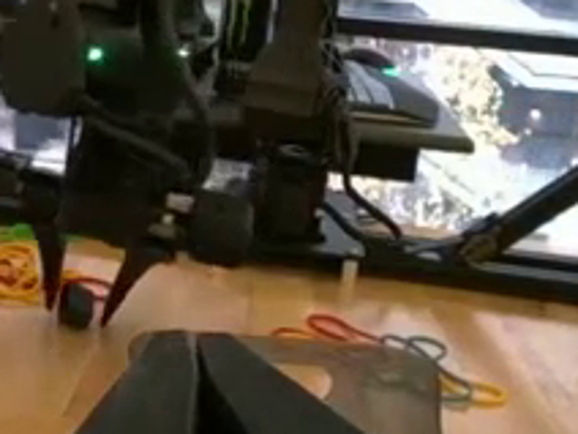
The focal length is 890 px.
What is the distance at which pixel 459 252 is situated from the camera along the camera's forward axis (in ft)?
2.597

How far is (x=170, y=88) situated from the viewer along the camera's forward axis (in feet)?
1.671

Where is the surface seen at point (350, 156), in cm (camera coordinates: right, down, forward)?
(4.5, -4.8, 73.6)

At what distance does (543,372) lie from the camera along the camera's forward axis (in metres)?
0.636

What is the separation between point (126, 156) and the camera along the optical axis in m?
0.510

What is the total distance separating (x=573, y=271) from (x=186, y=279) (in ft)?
1.090

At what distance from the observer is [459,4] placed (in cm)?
213.0

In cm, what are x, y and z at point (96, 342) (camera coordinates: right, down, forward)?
(-12.5, 8.1, 56.2)

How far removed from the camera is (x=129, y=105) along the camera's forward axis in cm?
50.4

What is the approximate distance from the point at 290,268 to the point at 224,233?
7.72 inches

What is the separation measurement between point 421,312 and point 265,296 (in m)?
0.119

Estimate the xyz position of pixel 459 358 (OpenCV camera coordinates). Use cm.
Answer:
(11.0, 9.6, 63.7)

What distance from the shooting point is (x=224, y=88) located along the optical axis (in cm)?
73.9

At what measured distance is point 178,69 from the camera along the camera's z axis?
1.658 feet

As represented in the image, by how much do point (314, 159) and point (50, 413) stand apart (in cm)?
35.0

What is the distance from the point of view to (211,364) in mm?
95
